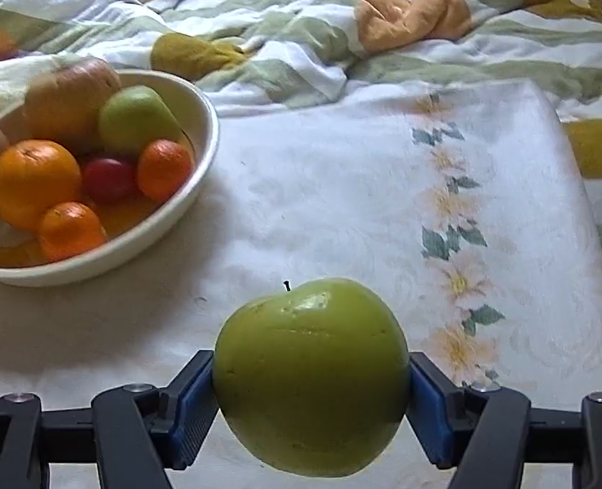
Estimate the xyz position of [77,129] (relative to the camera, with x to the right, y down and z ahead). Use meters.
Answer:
(-0.143, -0.073, 0.323)

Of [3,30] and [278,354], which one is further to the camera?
[3,30]

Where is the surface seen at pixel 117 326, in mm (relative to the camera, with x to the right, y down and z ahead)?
(-93, 42, 265)

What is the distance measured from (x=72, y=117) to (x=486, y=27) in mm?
701

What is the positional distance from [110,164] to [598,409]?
285mm

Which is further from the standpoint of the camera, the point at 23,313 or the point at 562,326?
the point at 23,313

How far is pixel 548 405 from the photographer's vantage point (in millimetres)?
216

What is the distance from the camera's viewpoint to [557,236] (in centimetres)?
27.6

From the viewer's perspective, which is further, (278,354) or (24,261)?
(24,261)

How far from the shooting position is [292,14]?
84.9cm

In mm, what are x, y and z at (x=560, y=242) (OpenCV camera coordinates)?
(142, -1, 273)

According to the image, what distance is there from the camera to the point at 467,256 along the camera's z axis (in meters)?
0.28

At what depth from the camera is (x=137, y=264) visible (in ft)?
0.95

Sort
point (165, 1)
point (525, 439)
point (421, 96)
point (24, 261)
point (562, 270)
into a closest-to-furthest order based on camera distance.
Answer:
1. point (525, 439)
2. point (562, 270)
3. point (24, 261)
4. point (421, 96)
5. point (165, 1)

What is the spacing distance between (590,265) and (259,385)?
0.706ft

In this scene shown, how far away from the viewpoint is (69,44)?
2.800 feet

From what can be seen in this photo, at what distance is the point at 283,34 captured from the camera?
0.72 m

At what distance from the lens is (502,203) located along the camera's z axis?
0.30 metres

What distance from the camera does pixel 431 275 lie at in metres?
0.28

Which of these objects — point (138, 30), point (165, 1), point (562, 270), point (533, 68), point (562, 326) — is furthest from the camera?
point (165, 1)

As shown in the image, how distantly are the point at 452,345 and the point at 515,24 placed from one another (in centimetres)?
74.9

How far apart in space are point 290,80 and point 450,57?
0.28m
